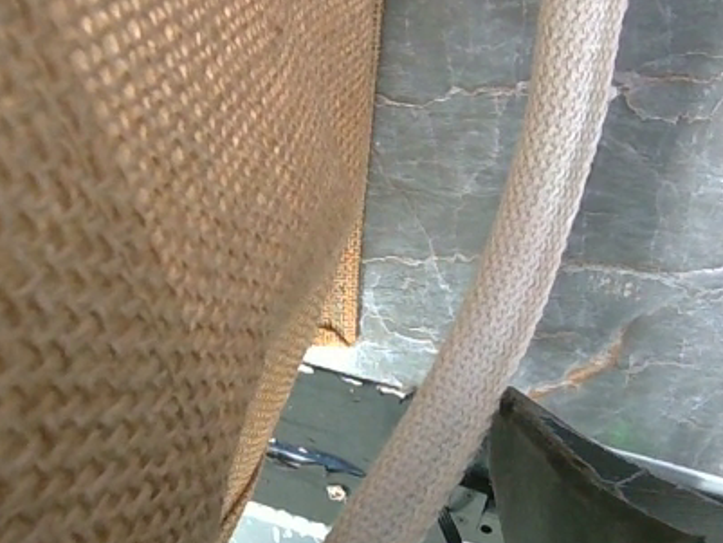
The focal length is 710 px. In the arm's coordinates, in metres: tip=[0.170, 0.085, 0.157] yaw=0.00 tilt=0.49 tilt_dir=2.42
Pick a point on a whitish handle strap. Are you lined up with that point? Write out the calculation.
Whitish handle strap: at (491, 311)
Going straight down, the gripper lands at: (483, 176)
Error right in the image ≈ 0.031 m
Error up in the image ≈ 0.037 m (as if seen from straight overhead; perspective puts the point's pixel below the landing spot)
Image right, in the arm's axes = (cos(yaw), sin(yaw)) = (cos(0.00), sin(0.00)) = (1.000, 0.000)
Image up, in the arm's axes = (-sin(yaw), cos(yaw)) = (0.000, 1.000)
Move = error right · image right + error up · image up = 0.031 · (1.000, 0.000) + 0.037 · (0.000, 1.000) = (0.031, 0.037) m
New position = tip + move = (0.170, 0.085) + (0.031, 0.037) = (0.201, 0.122) m
Distance to move = √(0.031² + 0.037²) = 0.048 m
Lined up (within 0.02 m)? 0.048 ≥ 0.02, so no
